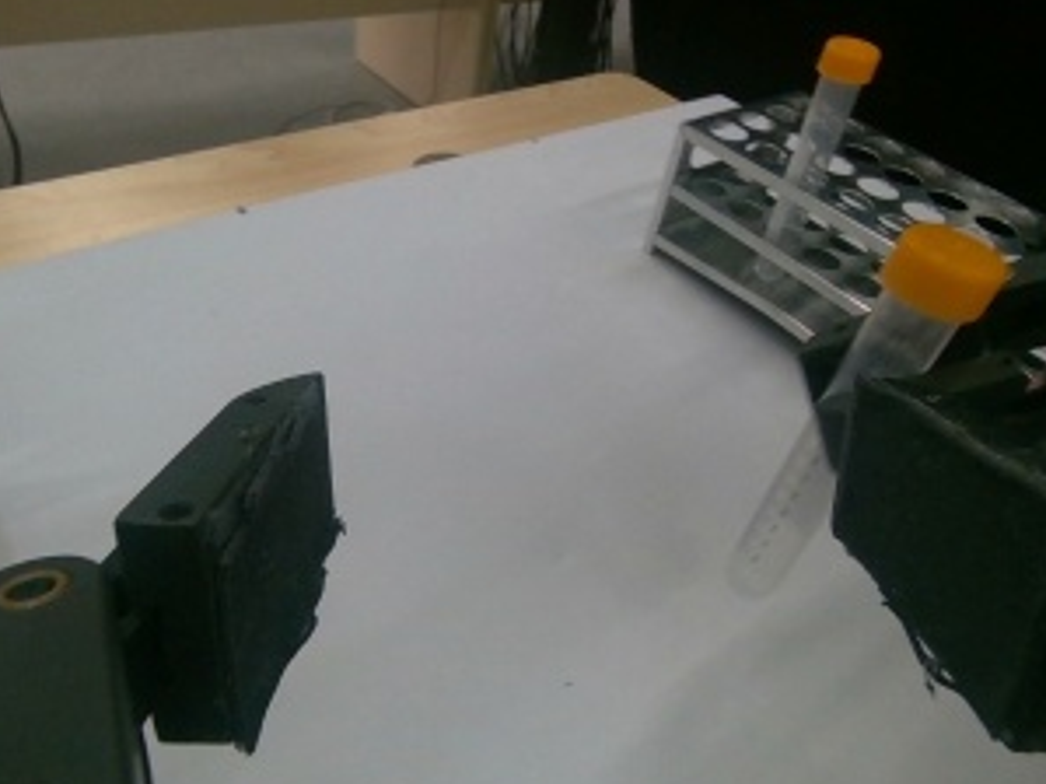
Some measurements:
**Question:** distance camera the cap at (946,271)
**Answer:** It's roughly 14 centimetres from the lens.

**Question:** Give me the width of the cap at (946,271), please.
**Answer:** My estimate is 2 centimetres.

